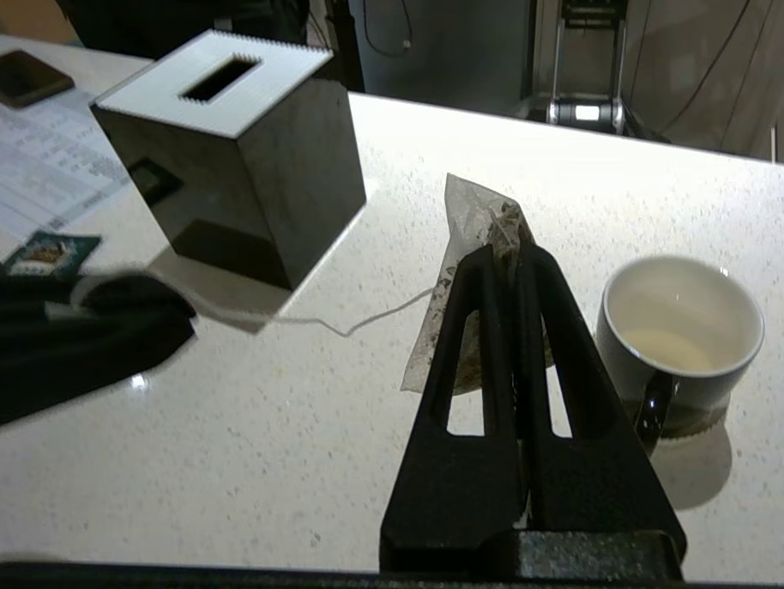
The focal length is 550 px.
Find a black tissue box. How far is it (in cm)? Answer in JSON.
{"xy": [236, 152], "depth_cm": 36.4}
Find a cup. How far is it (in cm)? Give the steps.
Position in the image: (681, 332)
Edges: (646, 257), (719, 421)
Size in the image = sqrt((719 - 646)^2 + (421 - 257)^2) = 180 px
Physical size: about 12.0 cm
Distance from the camera = focal length * physical size / size in the image = 550 * 12.0 / 180 = 36.7 cm
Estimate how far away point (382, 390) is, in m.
0.404
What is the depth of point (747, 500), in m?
0.332
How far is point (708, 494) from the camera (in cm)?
33.6
